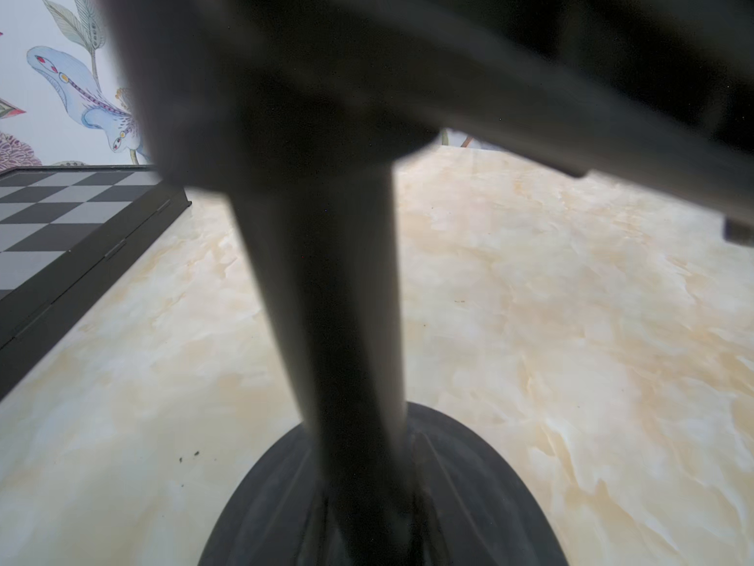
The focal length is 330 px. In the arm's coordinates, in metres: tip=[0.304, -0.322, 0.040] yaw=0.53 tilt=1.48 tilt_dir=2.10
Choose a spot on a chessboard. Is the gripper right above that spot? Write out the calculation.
Chessboard: at (13, 243)
Spot straight below the gripper: (370, 525)
Error right in the image ≈ -0.215 m
Error up in the image ≈ 0.119 m
Image right, in the arm's axes = (cos(yaw), sin(yaw)) = (cos(0.53), sin(0.53)) = (0.863, 0.506)
Image up, in the arm's axes = (-sin(yaw), cos(yaw)) = (-0.506, 0.863)
Move = error right · image right + error up · image up = -0.215 · (0.863, 0.506) + 0.119 · (-0.506, 0.863) = (-0.246, -0.006) m
New position = tip + move = (0.304, -0.322) + (-0.246, -0.006) = (0.058, -0.328) m
Distance to move = √((-0.246)² + (-0.006)²) = 0.246 m
Lined up (within 0.02 m)? 0.246 ≥ 0.02, so no
